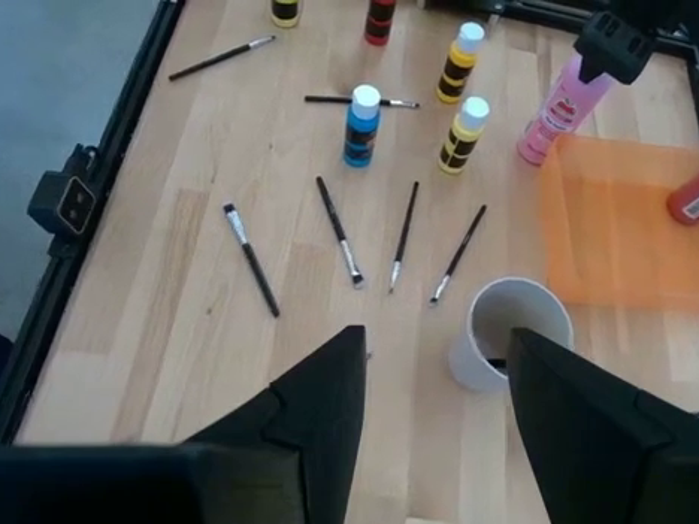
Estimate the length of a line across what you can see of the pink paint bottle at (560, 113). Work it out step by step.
Actual size ≈ 4.6 cm
Opposite edges: (544, 102), (579, 126)
Size in pixels = √((579 − 544)² + (126 − 102)²) = 42 px
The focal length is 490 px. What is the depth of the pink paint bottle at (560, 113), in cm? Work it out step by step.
Distance = focal length × actual size / size in pixels = 490 × 4.6 / 42 = 53.7 cm
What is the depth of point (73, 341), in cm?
43.5
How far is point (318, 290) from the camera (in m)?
0.492
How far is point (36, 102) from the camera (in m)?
1.459
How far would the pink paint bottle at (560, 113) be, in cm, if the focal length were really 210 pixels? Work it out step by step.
Distance = focal length × actual size / size in pixels = 210 × 4.6 / 42 = 23.0 cm
